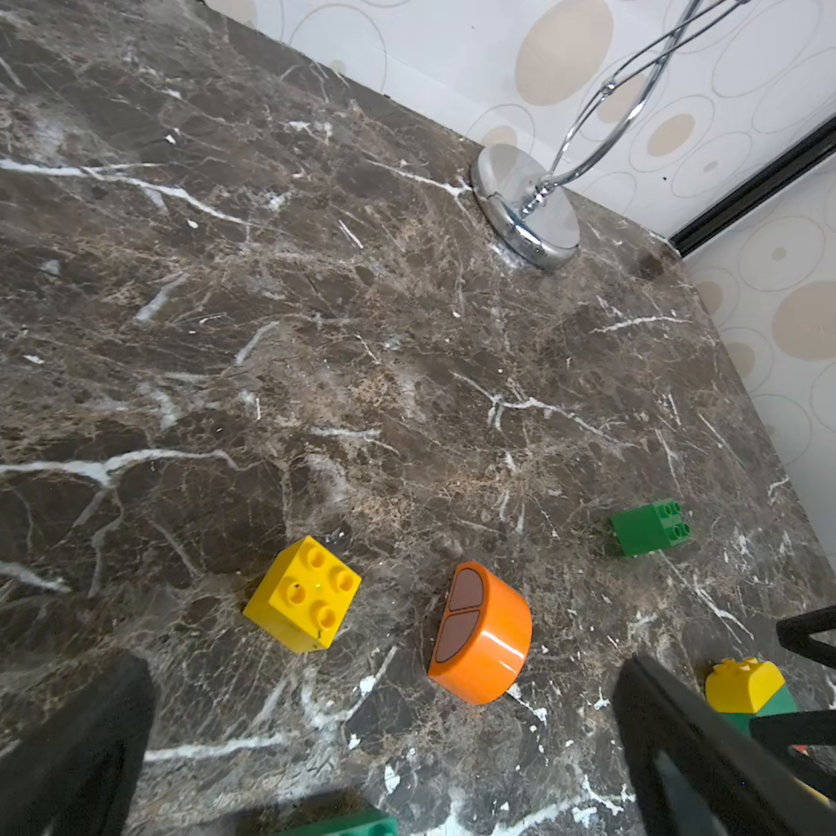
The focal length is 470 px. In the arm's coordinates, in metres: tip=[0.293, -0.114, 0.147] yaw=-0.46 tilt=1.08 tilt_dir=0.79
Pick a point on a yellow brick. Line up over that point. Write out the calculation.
Yellow brick: pixel (296, 607)
Spot straight below the gripper: (216, 697)
Offset right in the image ≈ 0.016 m
Offset up in the image ≈ 0.028 m
Image right, in the arm's axes = (cos(yaw), sin(yaw)) = (cos(-0.46), sin(-0.46)) = (0.896, -0.444)
Image up, in the arm's axes = (-sin(yaw), cos(yaw)) = (0.444, 0.896)
Move = offset right · image right + offset up · image up = 0.016 · (0.896, -0.444) + 0.028 · (0.444, 0.896) = (0.027, 0.018) m
Target = tip + move = (0.293, -0.114) + (0.027, 0.018) = (0.320, -0.096) m
Length of the move = √(0.027² + 0.018²) = 0.032 m
Lined up before the move (within 0.02 m)? 0.032 ≥ 0.02, so no
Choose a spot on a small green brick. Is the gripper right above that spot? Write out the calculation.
Small green brick: pixel (648, 529)
Spot straight below the gripper: (216, 697)
Offset right in the image ≈ 0.301 m
Offset up in the image ≈ 0.107 m
Image right, in the arm's axes = (cos(yaw), sin(yaw)) = (cos(-0.46), sin(-0.46)) = (0.896, -0.444)
Image up, in the arm's axes = (-sin(yaw), cos(yaw)) = (0.444, 0.896)
Move = offset right · image right + offset up · image up = 0.301 · (0.896, -0.444) + 0.107 · (0.444, 0.896) = (0.317, -0.038) m
Target = tip + move = (0.293, -0.114) + (0.317, -0.038) = (0.610, -0.152) m
Length of the move = √(0.317² + (-0.038)²) = 0.319 m
Lined up (within 0.02 m)? 0.319 ≥ 0.02, so no
